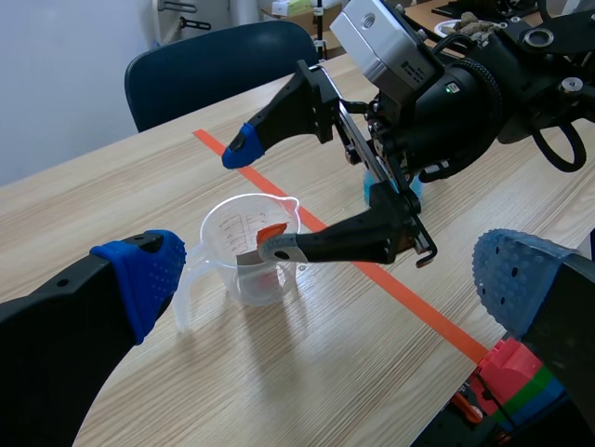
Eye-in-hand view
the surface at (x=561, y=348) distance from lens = 3in.
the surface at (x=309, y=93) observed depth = 10in.
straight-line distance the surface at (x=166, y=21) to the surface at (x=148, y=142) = 74in.
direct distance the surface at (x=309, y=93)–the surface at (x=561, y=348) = 9in.
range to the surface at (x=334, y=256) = 9in.
